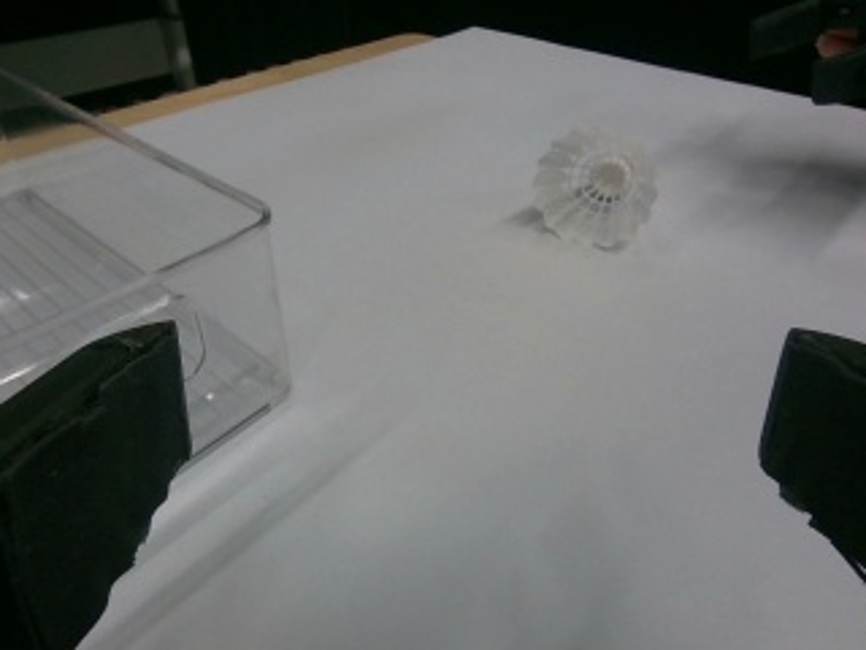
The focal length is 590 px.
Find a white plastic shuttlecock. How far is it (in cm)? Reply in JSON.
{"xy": [596, 193], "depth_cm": 31.4}
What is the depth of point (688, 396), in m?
0.24
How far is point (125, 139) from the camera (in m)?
0.23
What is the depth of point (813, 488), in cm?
7.9
